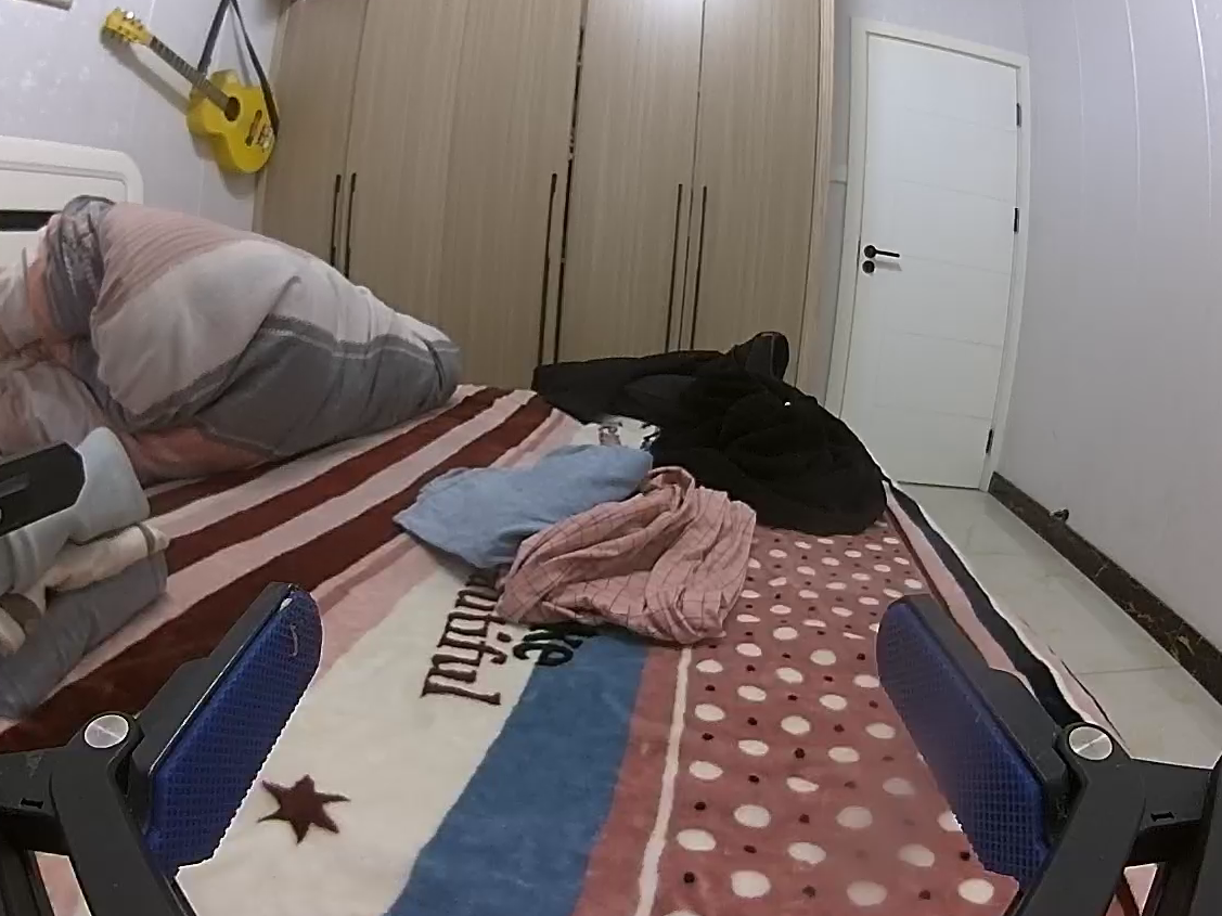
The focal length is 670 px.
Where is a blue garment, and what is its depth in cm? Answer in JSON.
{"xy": [524, 499], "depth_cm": 62.8}
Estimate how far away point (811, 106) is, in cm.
202.1
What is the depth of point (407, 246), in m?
2.304
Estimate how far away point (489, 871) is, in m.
0.263
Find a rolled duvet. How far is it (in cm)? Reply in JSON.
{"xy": [218, 337], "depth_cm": 72.5}
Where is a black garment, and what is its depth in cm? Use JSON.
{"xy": [749, 434], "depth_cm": 86.2}
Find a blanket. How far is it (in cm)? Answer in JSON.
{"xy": [500, 801], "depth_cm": 31.5}
